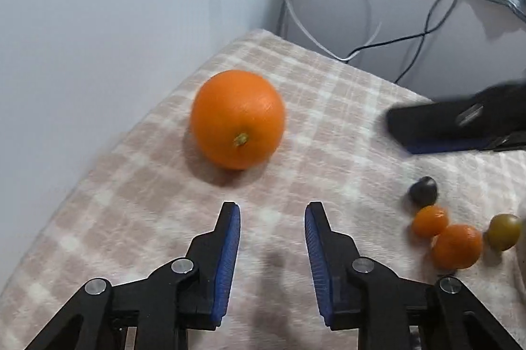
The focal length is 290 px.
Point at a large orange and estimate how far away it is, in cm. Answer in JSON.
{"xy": [236, 118], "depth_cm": 17.5}
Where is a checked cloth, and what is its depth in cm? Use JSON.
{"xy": [164, 210], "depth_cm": 17.3}
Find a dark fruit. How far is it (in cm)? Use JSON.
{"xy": [423, 192], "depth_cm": 20.8}
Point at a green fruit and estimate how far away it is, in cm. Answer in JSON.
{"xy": [504, 231], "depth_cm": 17.6}
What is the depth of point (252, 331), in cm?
12.8
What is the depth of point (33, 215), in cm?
13.0
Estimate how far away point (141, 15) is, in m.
0.18
